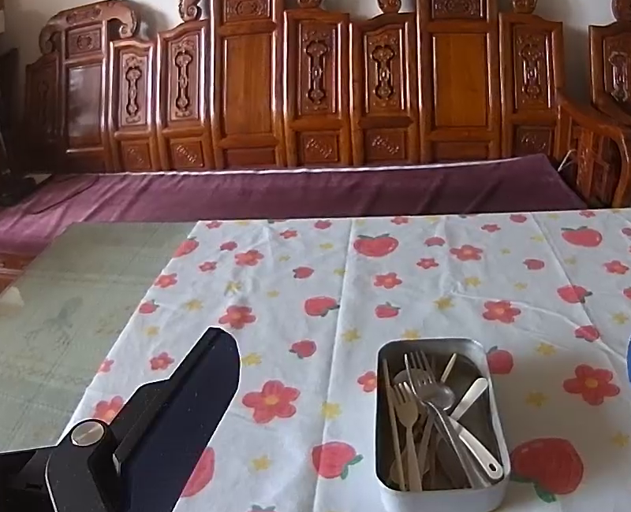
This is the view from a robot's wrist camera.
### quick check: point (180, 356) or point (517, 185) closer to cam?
point (180, 356)

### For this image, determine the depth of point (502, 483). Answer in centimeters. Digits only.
37.2

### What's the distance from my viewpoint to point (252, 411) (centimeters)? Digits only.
55.8

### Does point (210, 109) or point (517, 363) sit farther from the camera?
point (210, 109)

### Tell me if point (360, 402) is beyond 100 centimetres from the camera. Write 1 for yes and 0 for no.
0

